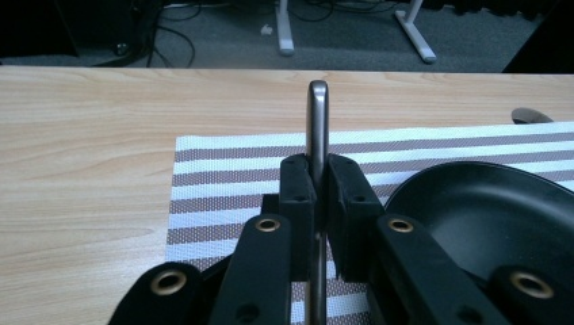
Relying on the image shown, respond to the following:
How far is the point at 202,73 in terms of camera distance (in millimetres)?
300

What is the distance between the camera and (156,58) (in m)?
1.283

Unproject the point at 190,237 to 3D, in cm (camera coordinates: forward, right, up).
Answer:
(19.8, -6.6, -5.0)

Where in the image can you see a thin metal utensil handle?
(318, 127)

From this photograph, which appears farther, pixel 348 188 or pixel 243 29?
pixel 243 29

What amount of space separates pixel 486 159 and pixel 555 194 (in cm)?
5.9

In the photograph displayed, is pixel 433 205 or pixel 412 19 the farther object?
pixel 412 19

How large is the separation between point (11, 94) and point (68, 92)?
0.145 ft

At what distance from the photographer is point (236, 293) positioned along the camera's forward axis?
50 millimetres

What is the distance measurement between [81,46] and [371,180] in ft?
4.578

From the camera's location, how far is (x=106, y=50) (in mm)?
1218

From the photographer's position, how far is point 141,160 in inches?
9.07

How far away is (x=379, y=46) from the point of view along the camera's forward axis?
1531 mm

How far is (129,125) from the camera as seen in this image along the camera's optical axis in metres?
0.250

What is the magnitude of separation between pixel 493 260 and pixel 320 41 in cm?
146.9

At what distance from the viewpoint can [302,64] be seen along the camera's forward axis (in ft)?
4.496

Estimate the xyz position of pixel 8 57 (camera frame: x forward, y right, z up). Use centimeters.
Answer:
(100.9, -96.2, 36.5)
